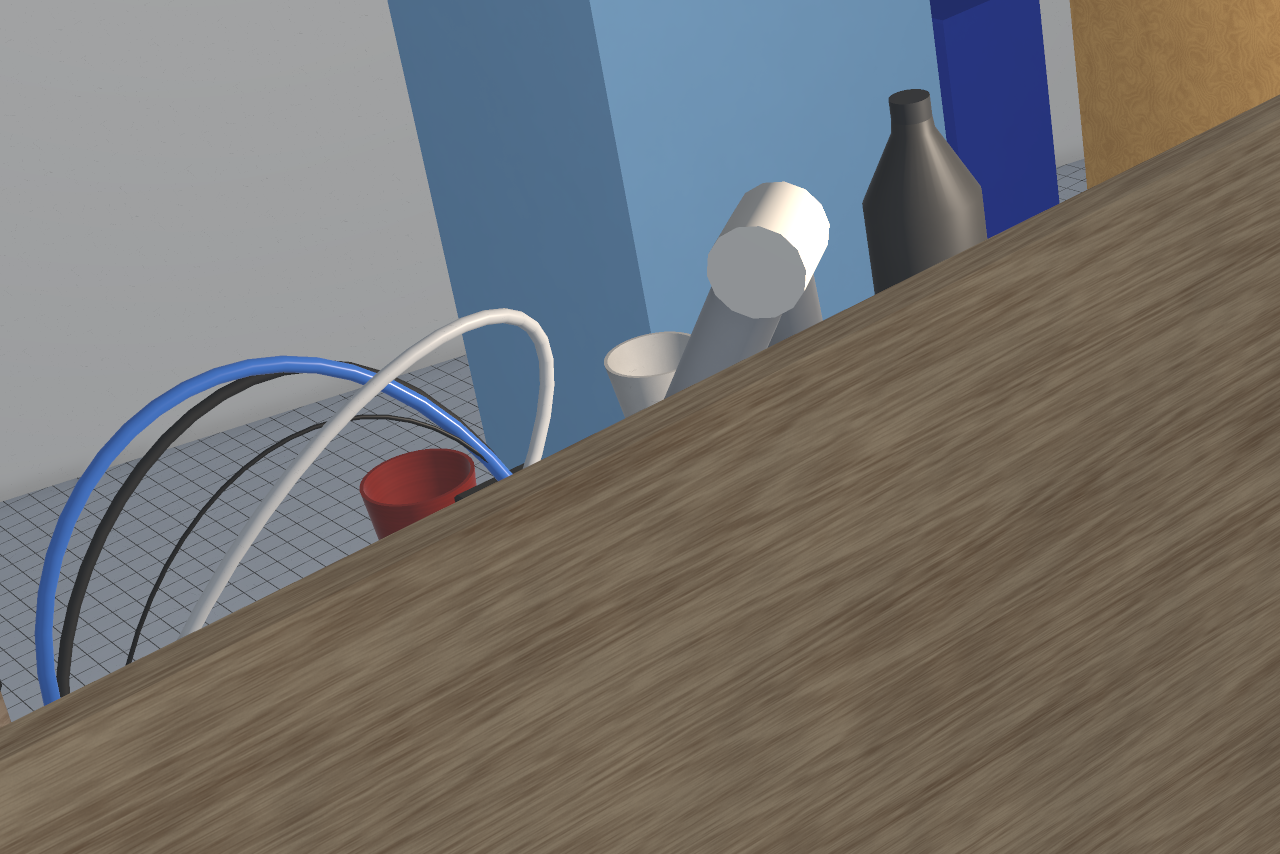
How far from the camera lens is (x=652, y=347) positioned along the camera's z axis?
2060 millimetres

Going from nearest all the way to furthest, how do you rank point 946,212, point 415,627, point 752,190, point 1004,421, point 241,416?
1. point 415,627
2. point 1004,421
3. point 752,190
4. point 946,212
5. point 241,416

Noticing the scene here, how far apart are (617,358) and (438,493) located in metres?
0.251

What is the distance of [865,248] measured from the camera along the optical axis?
3285 millimetres

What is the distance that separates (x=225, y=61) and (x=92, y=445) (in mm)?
702

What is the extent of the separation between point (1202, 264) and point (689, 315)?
201.7 cm

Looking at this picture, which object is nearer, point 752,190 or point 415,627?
point 415,627

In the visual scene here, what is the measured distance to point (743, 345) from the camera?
1.544 metres

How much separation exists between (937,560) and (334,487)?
3029 millimetres

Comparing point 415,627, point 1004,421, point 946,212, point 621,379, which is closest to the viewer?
point 415,627

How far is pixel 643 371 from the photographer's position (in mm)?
2063

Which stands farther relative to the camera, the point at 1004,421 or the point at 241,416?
the point at 241,416

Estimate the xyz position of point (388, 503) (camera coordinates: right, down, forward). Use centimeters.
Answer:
(-18.8, 5.7, 184.9)

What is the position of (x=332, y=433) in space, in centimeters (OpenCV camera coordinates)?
(-20.1, 0.4, 161.0)

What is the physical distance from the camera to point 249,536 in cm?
159.0

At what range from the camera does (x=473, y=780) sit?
3.124 feet

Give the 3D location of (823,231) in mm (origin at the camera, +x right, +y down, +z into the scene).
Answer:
(114, -122, 1536)

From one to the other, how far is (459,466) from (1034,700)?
0.774 meters

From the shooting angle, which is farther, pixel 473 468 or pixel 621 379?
pixel 621 379

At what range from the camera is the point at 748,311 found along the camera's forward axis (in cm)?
151.8

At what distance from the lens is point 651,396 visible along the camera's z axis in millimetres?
1997

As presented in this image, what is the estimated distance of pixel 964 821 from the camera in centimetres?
113.6

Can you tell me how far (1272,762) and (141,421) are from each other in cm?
72.8
